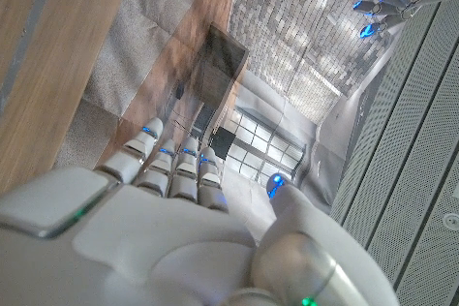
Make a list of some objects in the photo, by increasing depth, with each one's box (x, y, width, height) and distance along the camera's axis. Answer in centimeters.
- black monitor: [210, 127, 25, 33], 60.4 cm
- white framed window: [224, 110, 80, 77], 65.1 cm

